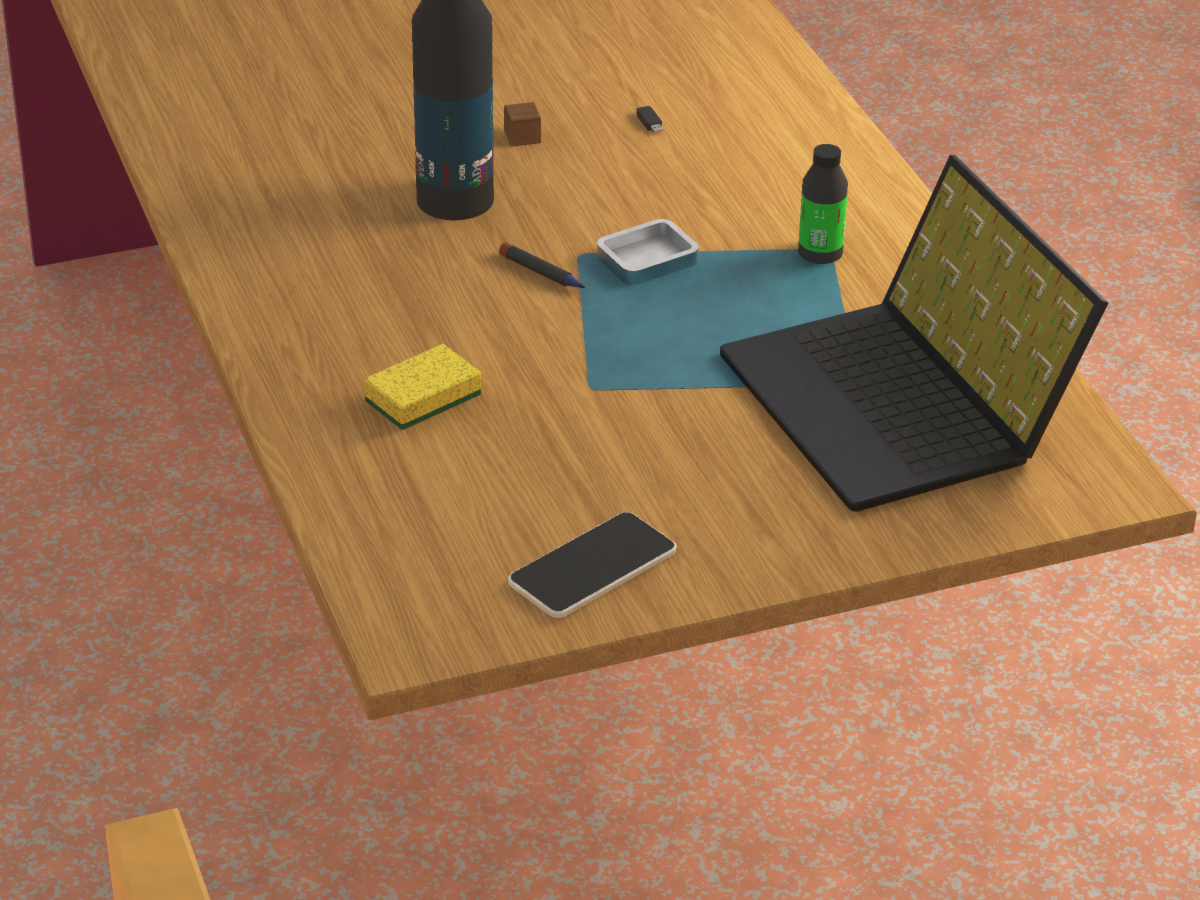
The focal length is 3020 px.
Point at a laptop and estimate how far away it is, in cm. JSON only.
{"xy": [932, 356], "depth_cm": 318.8}
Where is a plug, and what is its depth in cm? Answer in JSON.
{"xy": [649, 119], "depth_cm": 357.1}
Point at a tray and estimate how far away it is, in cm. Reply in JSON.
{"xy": [647, 251], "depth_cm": 335.7}
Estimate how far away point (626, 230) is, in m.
3.362
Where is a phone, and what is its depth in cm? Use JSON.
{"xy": [591, 564], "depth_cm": 291.1}
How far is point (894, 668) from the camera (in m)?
3.811
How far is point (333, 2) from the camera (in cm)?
380.8
